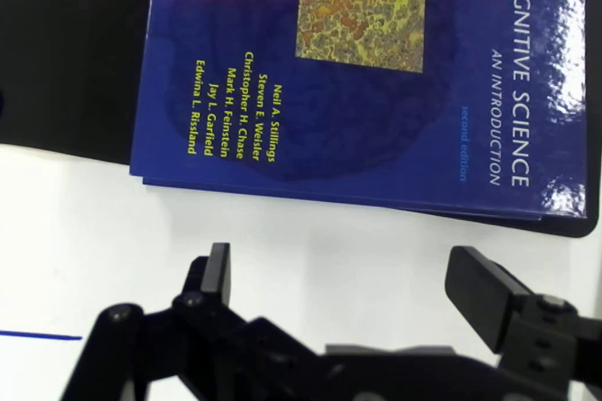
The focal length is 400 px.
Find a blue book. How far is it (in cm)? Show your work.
Pixel: (397, 103)
Endpoints: (137, 109), (585, 109)
Size in the image = 585 − 137 = 448 px
Physical size ≈ 25.6 cm
Distance = focal length × physical size ÷ size in the image = 400 × 25.6 ÷ 448 = 22.9 cm
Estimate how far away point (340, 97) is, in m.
0.219
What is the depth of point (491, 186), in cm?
22.3
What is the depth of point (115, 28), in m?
0.245
